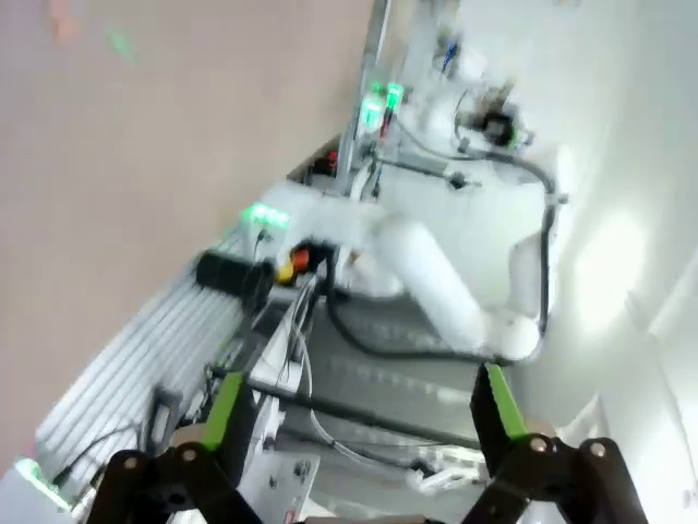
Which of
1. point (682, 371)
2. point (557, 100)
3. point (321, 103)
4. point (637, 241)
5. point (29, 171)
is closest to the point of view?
point (29, 171)

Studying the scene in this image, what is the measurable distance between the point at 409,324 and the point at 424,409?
0.644 m

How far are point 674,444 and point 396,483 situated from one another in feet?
5.345

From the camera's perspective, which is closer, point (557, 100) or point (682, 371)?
point (682, 371)

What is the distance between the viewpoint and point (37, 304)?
16.9 centimetres

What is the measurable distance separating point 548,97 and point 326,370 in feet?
8.074

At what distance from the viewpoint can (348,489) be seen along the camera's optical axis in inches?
85.19

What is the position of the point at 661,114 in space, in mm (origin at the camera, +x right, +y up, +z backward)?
(1813, 999, -1691)

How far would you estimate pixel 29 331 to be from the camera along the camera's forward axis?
165mm

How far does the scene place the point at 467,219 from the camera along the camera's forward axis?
2.750 meters

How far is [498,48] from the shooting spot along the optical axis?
2.115 metres

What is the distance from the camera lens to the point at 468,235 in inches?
111.09

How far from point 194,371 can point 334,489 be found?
5.902 feet

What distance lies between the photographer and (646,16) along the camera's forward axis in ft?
5.640

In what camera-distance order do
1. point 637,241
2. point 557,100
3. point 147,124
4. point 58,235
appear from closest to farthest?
point 58,235
point 147,124
point 637,241
point 557,100

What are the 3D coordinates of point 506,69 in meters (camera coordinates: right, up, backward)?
(0.972, 1.380, -2.180)

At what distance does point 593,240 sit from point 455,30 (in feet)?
5.518

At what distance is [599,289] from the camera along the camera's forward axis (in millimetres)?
2230

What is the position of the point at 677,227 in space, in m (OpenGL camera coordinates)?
(1.637, 0.277, -1.526)

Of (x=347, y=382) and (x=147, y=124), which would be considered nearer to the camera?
(x=147, y=124)

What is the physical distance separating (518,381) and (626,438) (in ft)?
4.763

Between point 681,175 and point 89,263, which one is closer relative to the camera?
point 89,263

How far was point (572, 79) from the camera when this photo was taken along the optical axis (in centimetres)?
211.7
